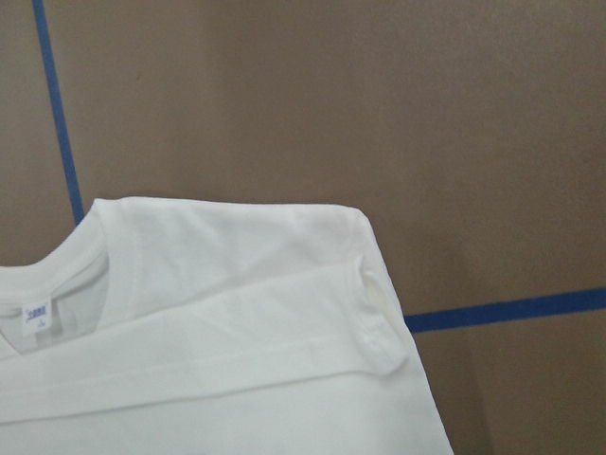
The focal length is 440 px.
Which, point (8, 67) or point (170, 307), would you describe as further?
point (8, 67)

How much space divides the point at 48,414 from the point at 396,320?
0.897 ft

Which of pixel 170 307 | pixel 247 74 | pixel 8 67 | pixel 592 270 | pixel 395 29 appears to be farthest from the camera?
pixel 8 67

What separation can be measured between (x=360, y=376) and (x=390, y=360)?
20 millimetres

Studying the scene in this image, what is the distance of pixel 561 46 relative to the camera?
206 millimetres

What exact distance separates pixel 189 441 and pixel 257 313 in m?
0.099

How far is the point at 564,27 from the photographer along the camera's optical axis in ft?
0.672

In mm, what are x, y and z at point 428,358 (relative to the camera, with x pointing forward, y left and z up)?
(231, -65, -70)

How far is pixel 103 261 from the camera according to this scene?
0.303 m

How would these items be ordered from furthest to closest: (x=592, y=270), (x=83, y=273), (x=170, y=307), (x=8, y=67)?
(x=8, y=67)
(x=83, y=273)
(x=170, y=307)
(x=592, y=270)

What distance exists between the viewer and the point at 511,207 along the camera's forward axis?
21.5 centimetres

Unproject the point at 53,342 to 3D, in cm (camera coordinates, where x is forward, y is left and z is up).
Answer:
(32.3, 18.5, -8.6)

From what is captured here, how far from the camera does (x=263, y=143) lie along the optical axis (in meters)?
0.261

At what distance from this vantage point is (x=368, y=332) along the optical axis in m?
0.237

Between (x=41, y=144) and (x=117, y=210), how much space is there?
0.092 m

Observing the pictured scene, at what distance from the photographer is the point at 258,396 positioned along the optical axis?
0.263m

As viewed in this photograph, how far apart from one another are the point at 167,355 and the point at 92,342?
0.210 ft

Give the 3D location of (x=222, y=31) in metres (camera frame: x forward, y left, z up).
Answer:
(0.269, 0.050, 0.119)

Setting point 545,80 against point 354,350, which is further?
point 354,350

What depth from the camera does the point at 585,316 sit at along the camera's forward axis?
0.672 feet

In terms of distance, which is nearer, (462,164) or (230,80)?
(462,164)

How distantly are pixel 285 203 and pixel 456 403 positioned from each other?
142 millimetres

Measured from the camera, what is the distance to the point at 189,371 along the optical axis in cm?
28.1
